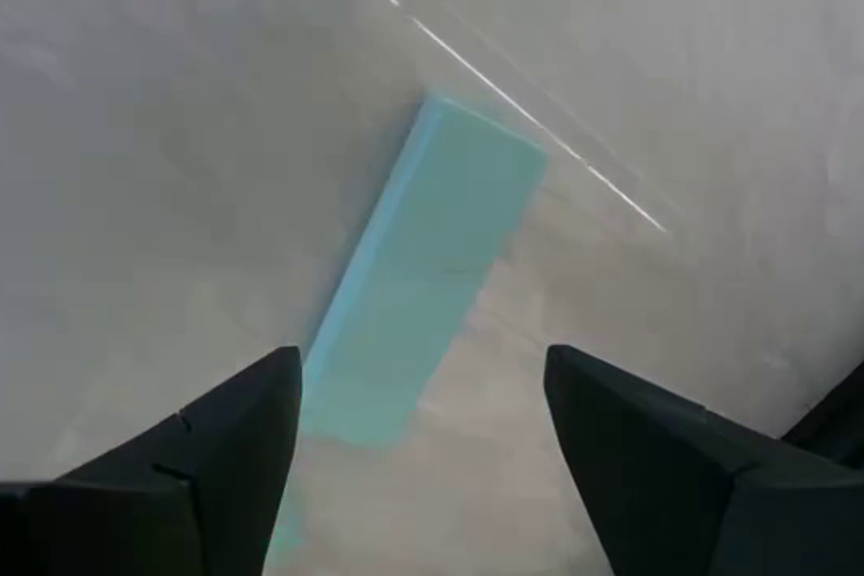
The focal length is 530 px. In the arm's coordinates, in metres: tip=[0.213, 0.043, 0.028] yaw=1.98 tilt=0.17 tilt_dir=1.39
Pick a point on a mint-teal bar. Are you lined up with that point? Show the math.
Mint-teal bar: pixel (423, 273)
Going straight down, the gripper lands at: (405, 288)
Offset right in the picture ≈ 0.005 m
Offset up in the picture ≈ 0.003 m
Picture right, in the arm's axes = (cos(yaw), sin(yaw)) = (cos(1.98), sin(1.98)) = (-0.398, 0.917)
Picture up, in the arm's axes = (-sin(yaw), cos(yaw)) = (-0.917, -0.398)
Move = offset right × picture right + offset up × picture up = 0.005 × (-0.398, 0.917) + 0.003 × (-0.917, -0.398) = (-0.005, 0.003) m
Target = tip + move = (0.213, 0.043) + (-0.005, 0.003) = (0.208, 0.046) m
Length of the move = √((-0.005)² + 0.003²) = 0.006 m
Lined up (within 0.02 m)? 0.006 < 0.02, so yes
